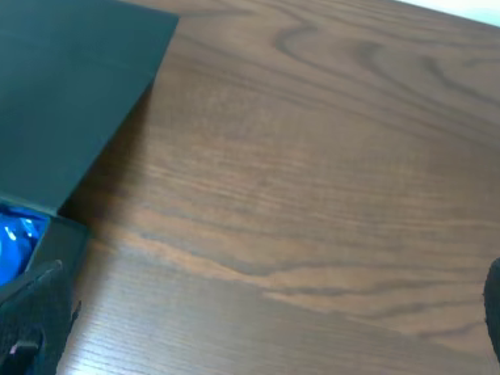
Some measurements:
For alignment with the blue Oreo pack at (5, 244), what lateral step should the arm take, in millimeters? Left by 199mm.
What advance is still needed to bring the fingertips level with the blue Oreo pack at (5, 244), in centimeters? Approximately 18.0cm.
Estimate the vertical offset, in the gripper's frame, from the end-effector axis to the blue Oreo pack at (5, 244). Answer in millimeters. Down by 133mm.
